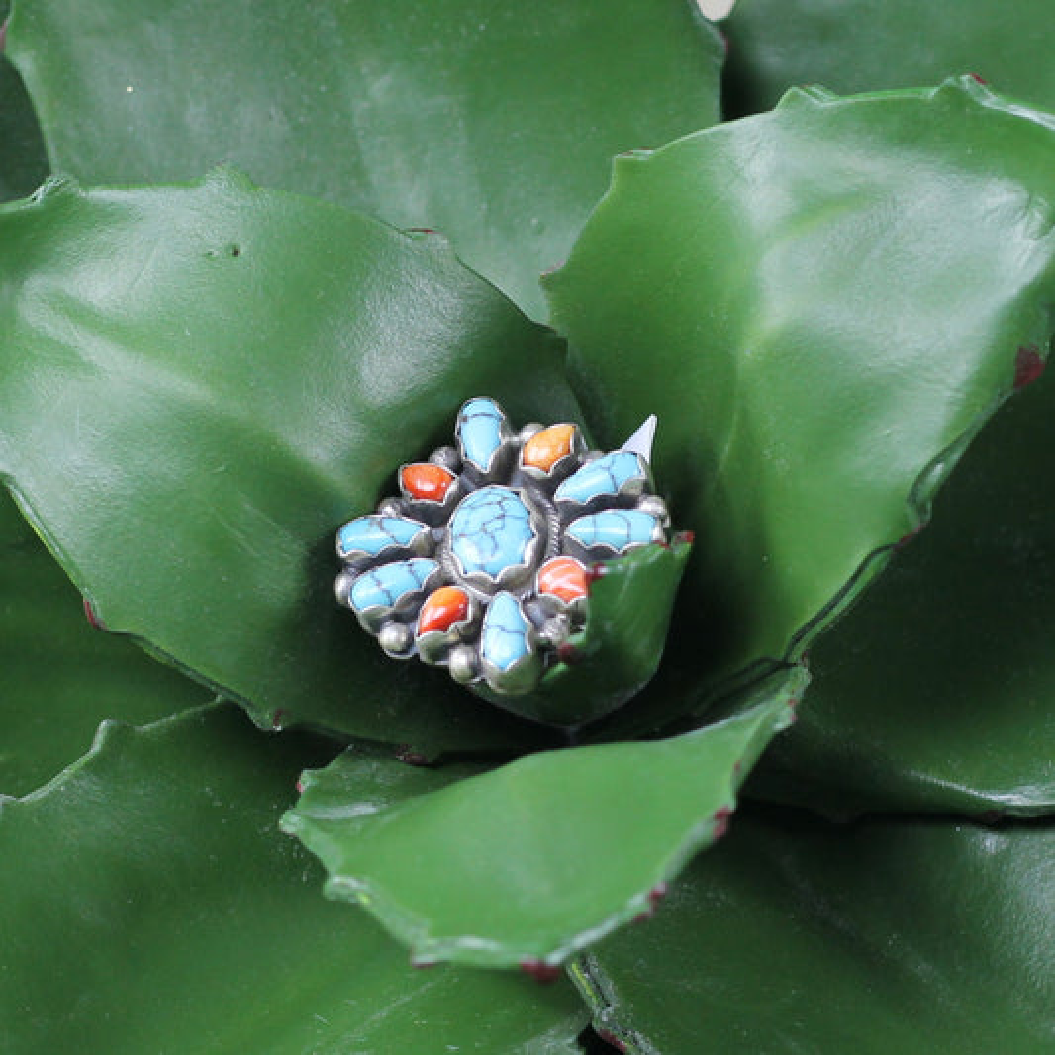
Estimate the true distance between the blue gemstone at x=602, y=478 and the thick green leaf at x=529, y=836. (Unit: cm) 5.6 cm.
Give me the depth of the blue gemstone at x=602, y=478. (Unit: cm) 27.2 cm.
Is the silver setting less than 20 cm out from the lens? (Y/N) N.
